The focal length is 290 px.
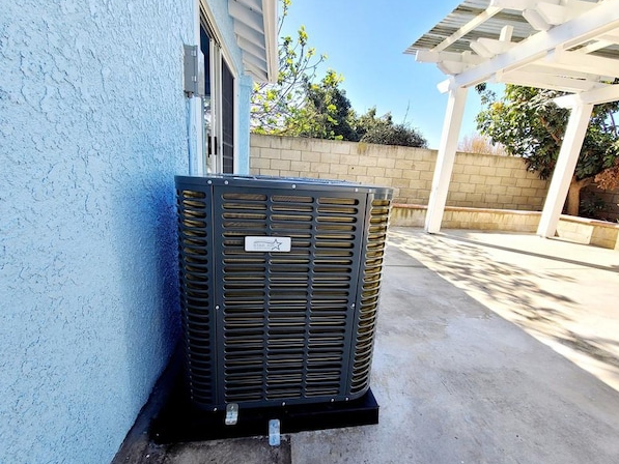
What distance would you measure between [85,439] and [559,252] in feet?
22.1

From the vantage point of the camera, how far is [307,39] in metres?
7.66

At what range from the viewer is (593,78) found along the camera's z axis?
5334 millimetres

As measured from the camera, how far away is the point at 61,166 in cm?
77

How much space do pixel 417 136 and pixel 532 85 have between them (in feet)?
16.6

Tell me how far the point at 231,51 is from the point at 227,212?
291 cm

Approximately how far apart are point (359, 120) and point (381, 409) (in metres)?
11.3

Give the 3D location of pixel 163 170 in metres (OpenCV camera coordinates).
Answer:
(-0.69, -0.29, 1.42)

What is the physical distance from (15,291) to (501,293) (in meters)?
3.75

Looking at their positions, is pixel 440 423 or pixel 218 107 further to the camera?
pixel 218 107

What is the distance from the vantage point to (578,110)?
18.7 feet

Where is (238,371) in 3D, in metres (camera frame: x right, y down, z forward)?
(-0.29, 0.57, 1.20)

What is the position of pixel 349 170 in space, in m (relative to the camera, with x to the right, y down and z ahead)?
(0.99, -1.49, 7.15)

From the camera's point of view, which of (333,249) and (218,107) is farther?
(218,107)

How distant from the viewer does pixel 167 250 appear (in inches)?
58.1

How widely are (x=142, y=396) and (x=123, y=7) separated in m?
1.51

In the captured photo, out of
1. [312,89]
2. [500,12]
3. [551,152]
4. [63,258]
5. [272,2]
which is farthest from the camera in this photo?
[312,89]

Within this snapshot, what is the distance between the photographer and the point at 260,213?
1.06m

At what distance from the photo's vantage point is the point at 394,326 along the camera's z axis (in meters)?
2.32

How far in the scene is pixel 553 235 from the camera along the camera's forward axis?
6.43 meters

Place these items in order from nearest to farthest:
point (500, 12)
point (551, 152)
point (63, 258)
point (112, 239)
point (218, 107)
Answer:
point (63, 258) → point (112, 239) → point (218, 107) → point (500, 12) → point (551, 152)

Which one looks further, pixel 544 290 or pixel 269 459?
pixel 544 290

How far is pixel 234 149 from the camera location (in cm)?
395
